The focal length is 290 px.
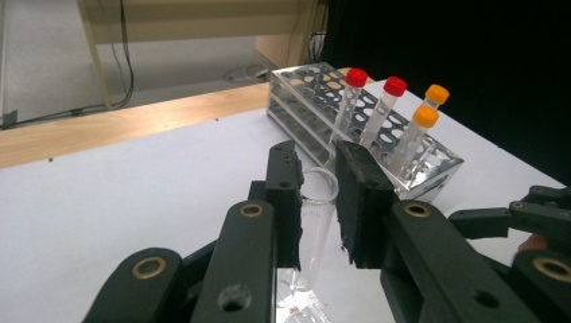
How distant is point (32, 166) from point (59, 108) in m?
1.44

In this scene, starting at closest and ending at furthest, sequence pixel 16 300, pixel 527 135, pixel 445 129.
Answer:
pixel 16 300 → pixel 445 129 → pixel 527 135

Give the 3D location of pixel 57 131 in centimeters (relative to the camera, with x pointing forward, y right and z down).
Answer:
(37.7, -29.6, -3.9)

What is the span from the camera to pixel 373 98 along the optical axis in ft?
1.27

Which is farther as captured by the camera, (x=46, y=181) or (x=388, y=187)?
(x=46, y=181)

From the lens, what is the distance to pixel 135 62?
1861mm

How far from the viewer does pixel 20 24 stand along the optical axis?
6.661 ft

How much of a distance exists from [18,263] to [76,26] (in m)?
2.59

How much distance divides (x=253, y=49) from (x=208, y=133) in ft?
6.95

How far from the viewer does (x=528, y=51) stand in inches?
32.37

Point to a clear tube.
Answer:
(317, 222)

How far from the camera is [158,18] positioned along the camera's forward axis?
4.261ft

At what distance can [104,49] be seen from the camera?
1.32 meters

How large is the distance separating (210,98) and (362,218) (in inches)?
17.86

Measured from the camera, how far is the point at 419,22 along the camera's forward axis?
1102mm

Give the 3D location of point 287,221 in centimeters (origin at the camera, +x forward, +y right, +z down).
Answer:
(8.2, 0.1, 1.7)

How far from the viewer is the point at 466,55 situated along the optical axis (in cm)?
97.3

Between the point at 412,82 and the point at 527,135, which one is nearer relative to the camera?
the point at 527,135
